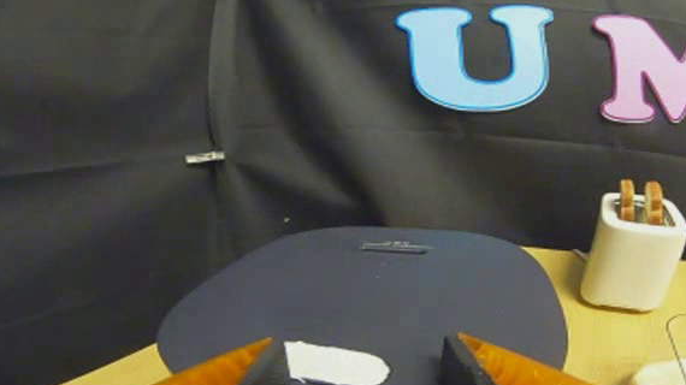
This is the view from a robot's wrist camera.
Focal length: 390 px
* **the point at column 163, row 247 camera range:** 97.9 centimetres
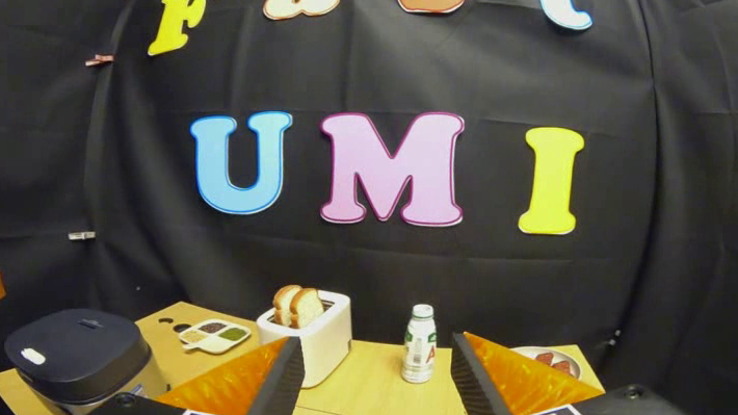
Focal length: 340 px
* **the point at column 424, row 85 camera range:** 79.7 centimetres
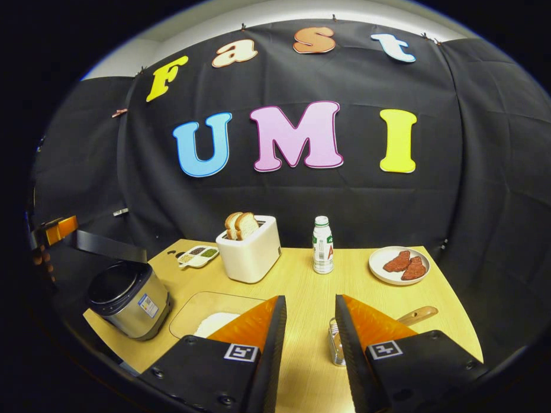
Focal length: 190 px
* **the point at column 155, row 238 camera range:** 91.8 centimetres
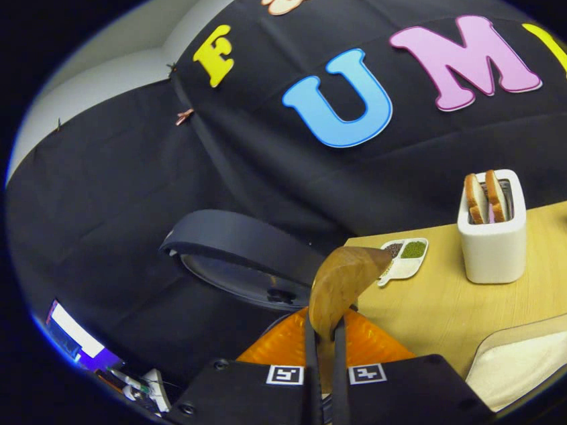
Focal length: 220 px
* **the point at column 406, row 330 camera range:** 30.6 centimetres
